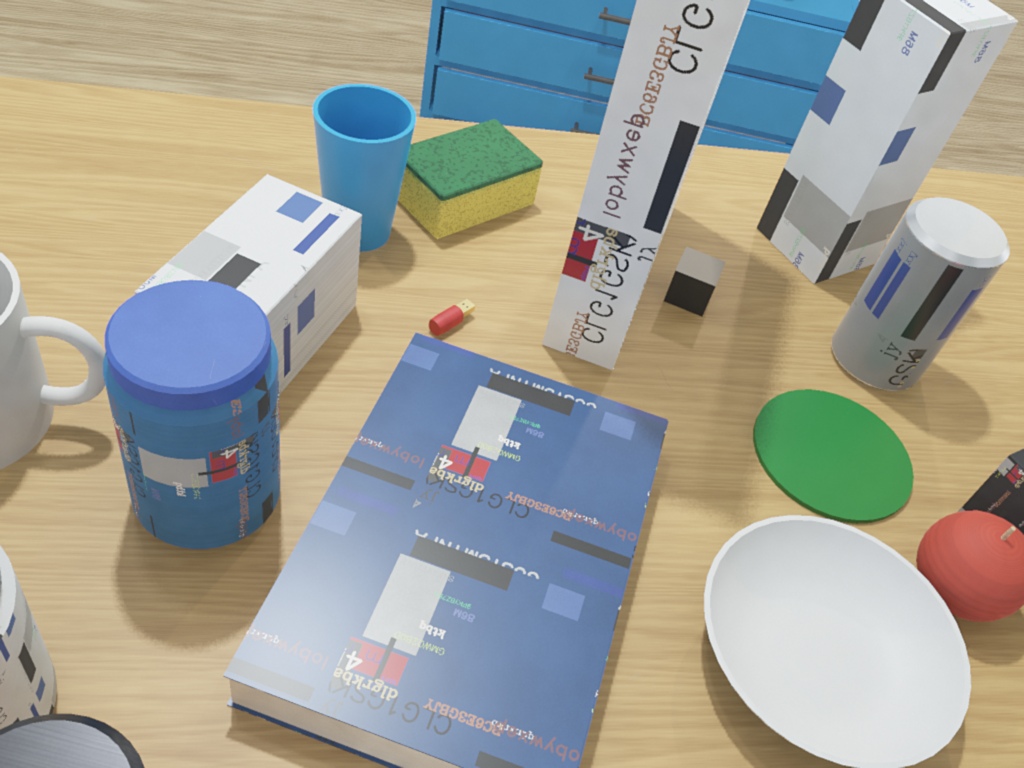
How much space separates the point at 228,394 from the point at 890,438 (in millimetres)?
430

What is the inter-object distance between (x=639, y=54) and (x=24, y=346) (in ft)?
1.123

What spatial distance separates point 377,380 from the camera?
0.594 metres

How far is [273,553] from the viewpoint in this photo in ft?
1.650

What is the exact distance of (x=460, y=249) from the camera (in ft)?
2.259

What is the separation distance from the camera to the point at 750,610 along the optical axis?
52.3 cm

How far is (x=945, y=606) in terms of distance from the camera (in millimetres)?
516

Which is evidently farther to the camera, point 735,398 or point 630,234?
point 735,398

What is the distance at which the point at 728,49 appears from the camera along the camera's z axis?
46.2cm

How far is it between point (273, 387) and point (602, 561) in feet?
0.619

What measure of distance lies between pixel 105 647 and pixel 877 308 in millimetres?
497

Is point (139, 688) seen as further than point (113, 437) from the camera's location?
No

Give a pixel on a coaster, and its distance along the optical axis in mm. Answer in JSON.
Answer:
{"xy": [833, 456], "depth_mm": 610}

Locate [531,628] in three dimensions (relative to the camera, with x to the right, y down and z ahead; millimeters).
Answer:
(9, 118, 464)

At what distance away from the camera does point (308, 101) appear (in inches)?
92.44

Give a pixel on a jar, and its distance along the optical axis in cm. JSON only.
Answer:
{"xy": [195, 411], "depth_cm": 41.8}

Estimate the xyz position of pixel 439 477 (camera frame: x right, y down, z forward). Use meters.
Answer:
(-0.039, 0.050, 0.514)

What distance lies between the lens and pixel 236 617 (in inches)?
18.75

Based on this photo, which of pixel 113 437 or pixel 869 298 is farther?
pixel 869 298
